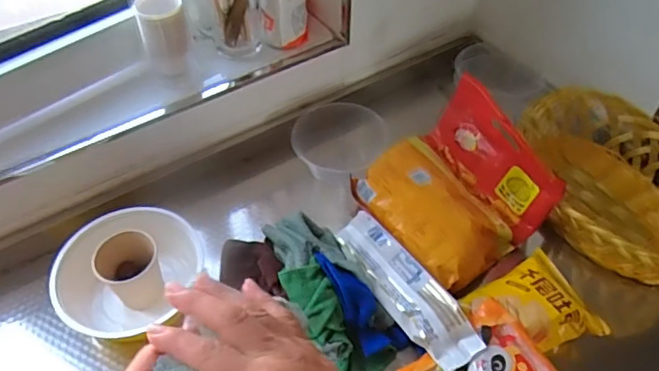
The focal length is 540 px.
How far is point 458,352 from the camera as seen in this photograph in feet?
1.905

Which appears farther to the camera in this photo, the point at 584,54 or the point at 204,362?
the point at 584,54

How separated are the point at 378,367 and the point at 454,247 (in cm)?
16.7

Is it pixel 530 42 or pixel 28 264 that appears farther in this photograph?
pixel 530 42

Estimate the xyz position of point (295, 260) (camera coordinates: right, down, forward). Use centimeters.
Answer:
(-4.1, 9.0, 65.3)

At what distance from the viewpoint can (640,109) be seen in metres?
0.771

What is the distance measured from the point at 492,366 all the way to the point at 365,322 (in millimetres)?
147

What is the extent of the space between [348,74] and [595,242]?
0.435m

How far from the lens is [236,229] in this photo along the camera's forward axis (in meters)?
1.047

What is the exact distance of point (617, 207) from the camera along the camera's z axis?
75.4 cm

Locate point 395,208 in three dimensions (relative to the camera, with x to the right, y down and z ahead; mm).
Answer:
(86, 30, 696)

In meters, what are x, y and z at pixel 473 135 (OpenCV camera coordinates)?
(0.201, -0.070, 0.752)

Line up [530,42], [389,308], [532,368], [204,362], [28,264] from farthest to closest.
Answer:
[530,42] > [28,264] > [389,308] > [532,368] > [204,362]

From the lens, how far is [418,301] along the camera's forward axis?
609mm

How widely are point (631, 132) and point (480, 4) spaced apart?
0.314 m

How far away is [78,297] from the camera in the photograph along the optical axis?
64.0 centimetres

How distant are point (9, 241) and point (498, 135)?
653 millimetres

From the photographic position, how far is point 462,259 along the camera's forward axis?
0.659 metres

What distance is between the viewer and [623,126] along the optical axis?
0.800m

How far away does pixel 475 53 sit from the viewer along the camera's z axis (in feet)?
2.914

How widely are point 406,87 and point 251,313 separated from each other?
2.306ft

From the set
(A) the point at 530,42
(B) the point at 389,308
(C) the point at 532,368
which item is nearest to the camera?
(C) the point at 532,368

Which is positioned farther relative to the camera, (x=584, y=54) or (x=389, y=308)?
(x=584, y=54)
